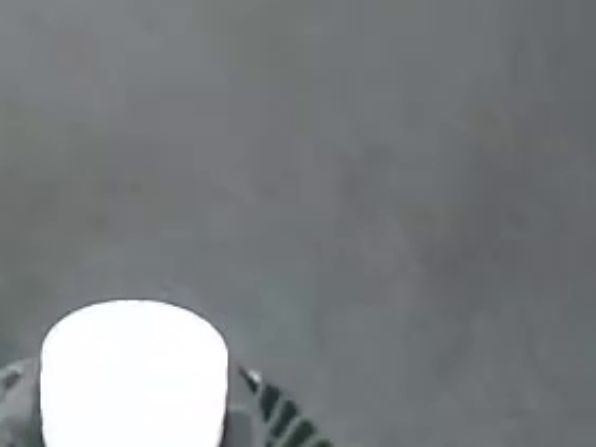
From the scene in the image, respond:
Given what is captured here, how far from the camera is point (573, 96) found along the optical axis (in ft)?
0.88

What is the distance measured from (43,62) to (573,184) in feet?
0.52

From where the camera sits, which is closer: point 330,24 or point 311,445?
point 311,445

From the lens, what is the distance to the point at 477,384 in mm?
272

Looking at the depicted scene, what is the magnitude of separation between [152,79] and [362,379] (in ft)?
0.36

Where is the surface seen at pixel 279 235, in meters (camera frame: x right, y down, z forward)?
(-0.005, 0.003, 0.283)

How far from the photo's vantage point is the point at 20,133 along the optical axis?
299mm

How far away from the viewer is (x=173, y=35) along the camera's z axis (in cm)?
29.0

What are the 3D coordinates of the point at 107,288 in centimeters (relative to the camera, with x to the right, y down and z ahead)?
(-5.8, 2.0, 29.1)

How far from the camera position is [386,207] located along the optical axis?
0.28 metres

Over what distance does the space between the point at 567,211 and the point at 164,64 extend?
0.399 feet

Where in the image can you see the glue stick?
(128, 401)

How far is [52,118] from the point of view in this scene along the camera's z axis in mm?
297

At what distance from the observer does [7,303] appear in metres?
0.30

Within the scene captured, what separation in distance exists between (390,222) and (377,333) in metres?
0.03

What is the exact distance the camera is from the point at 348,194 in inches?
11.00

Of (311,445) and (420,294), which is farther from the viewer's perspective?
(420,294)
